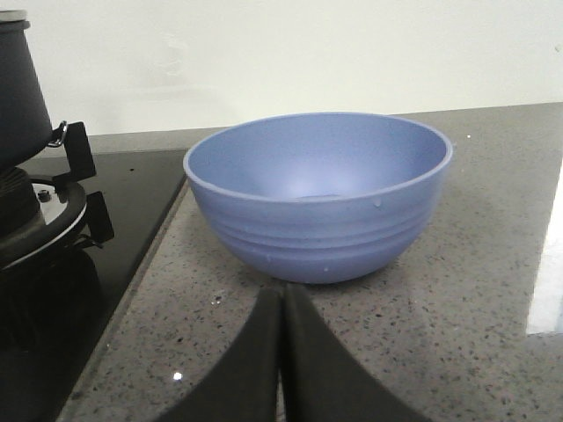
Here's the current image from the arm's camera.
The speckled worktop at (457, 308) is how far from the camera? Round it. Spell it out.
twenty-three centimetres
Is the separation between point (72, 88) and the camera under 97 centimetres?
yes
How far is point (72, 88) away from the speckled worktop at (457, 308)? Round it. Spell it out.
fifty-three centimetres
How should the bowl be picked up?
Grip it gently by the rim
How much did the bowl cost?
I can't tell the bowl's price from a photo.
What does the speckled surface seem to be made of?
Stone, perhaps granite
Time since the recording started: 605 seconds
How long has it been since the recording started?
605 seconds
